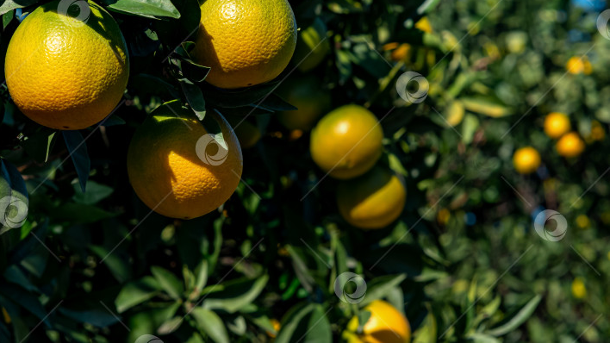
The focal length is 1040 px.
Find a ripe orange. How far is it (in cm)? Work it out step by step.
Pixel: (67, 66)
Endpoints: (31, 119), (104, 10)
Span in the image = √((104 − 31)² + (119 − 10)²) = 131 px
Real span ≈ 7.4 cm
Depth = focal length × real span / span in the image = 1040 × 7.4 / 131 = 58.7 cm
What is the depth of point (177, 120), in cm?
64.2
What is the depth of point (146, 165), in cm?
64.3
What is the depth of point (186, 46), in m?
0.617
